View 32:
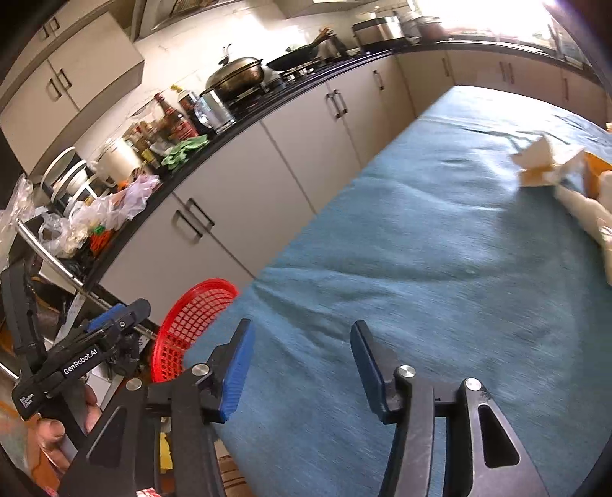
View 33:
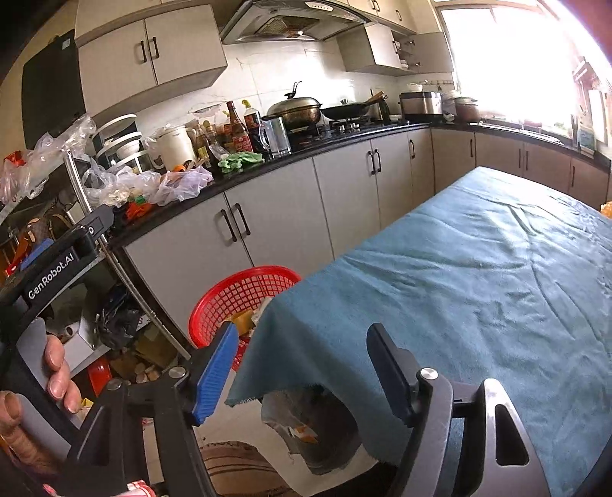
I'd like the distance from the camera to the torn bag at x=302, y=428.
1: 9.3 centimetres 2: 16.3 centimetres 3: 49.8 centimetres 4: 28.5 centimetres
4: 28.5 centimetres
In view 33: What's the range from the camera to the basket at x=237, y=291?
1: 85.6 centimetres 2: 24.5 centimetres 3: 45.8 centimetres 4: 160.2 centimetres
3: 45.8 centimetres
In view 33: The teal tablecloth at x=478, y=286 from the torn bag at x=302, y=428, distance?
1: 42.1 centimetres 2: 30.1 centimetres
2: 30.1 centimetres
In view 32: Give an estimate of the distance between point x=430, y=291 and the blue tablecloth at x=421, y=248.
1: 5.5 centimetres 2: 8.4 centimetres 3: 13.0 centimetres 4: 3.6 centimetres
4: 3.6 centimetres
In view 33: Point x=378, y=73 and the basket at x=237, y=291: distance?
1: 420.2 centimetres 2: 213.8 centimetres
2: 213.8 centimetres
